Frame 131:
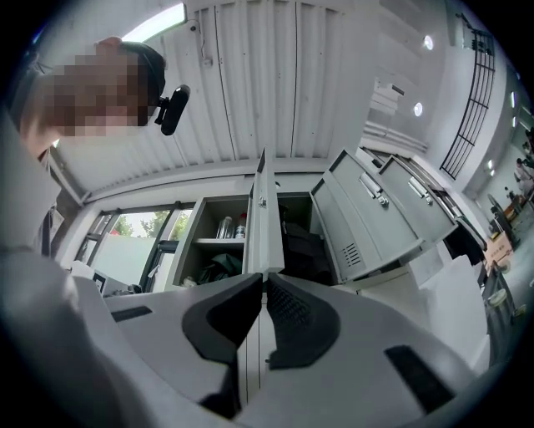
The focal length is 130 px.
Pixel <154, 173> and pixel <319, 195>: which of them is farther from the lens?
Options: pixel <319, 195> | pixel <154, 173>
pixel <154, 173>
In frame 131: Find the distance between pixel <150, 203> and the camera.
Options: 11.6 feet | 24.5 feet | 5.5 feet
5.5 feet
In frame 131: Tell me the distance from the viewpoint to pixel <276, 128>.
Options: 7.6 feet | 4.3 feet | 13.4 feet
4.3 feet
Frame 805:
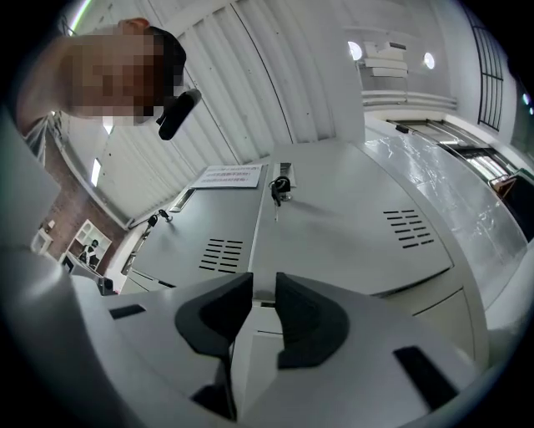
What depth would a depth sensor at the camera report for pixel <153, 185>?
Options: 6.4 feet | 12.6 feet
6.4 feet
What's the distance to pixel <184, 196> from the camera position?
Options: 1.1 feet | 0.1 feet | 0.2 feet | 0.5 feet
1.1 feet
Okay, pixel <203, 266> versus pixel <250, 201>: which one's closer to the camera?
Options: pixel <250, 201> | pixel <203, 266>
pixel <203, 266>
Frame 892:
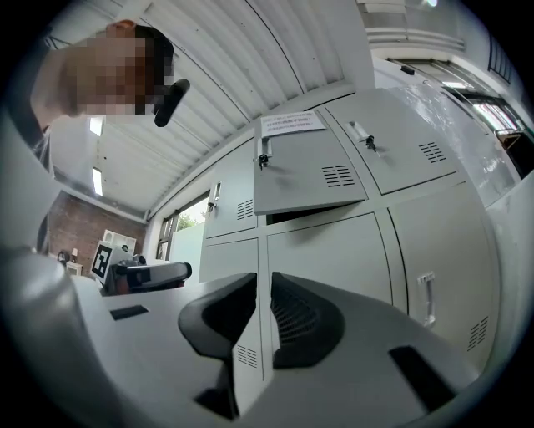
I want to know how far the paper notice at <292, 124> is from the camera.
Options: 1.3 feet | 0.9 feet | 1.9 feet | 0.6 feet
1.3 feet
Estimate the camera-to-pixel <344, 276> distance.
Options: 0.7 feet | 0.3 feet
0.7 feet
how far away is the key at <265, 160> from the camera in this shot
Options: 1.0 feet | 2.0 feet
1.0 feet
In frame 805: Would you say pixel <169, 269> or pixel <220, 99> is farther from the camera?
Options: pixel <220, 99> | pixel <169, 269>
pixel <220, 99>
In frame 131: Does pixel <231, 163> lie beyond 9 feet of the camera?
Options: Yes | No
No
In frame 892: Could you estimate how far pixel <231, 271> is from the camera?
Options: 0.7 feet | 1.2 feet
1.2 feet
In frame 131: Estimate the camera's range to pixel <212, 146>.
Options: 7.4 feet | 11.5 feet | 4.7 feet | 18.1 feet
4.7 feet
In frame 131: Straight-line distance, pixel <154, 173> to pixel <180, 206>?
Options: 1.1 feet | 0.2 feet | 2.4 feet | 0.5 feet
2.4 feet
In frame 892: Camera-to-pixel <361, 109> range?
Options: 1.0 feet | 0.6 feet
1.0 feet
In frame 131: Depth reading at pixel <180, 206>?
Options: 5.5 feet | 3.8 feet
5.5 feet
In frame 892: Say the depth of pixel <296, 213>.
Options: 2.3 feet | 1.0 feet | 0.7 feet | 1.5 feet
1.0 feet
